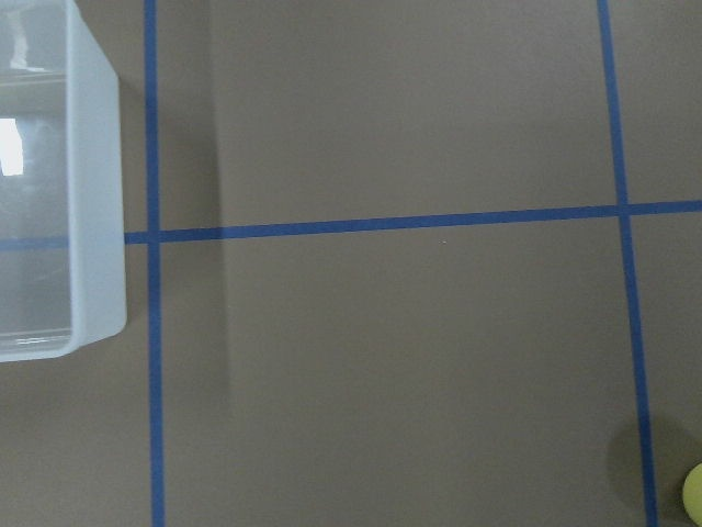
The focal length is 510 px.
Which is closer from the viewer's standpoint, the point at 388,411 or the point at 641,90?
the point at 388,411

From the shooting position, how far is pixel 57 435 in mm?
403

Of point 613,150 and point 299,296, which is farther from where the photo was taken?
point 613,150

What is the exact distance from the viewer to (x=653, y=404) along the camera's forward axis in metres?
0.434

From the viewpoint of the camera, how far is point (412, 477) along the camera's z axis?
1.370 ft

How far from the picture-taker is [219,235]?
426mm

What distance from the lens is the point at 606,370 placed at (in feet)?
1.426

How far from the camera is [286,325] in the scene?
1.385 feet

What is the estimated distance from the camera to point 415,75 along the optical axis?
44.7cm

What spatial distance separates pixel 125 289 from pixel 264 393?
0.465ft

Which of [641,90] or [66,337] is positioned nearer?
[66,337]

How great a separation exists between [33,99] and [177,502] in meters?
0.352

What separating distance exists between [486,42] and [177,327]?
0.364m

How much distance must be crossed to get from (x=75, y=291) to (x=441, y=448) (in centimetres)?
29.9

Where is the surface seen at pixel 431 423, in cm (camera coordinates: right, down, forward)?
(6.6, 13.0, 42.2)

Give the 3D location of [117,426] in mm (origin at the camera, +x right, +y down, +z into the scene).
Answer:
(-186, 128, 407)

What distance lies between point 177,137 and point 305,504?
320 millimetres

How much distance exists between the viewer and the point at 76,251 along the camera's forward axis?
317mm

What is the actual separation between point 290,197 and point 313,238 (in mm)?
40

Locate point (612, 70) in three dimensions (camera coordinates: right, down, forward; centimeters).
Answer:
(23.5, -17.6, 45.9)

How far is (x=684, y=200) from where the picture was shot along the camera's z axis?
45.2 centimetres
